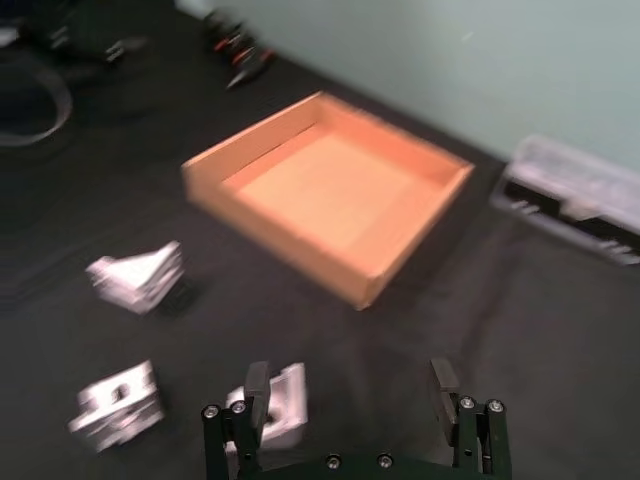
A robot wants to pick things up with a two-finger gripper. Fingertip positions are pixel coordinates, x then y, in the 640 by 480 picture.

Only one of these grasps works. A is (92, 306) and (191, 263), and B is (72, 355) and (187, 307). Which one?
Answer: A

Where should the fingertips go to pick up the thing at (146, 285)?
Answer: [[92, 309], [195, 268]]

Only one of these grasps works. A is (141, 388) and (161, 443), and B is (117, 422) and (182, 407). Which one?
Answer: A

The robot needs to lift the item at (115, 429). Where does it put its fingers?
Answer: [[67, 463], [178, 392]]

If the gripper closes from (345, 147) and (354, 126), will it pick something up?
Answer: Yes

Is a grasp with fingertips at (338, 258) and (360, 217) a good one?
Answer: No

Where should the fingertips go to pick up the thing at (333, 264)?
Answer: [[398, 234], [422, 258]]

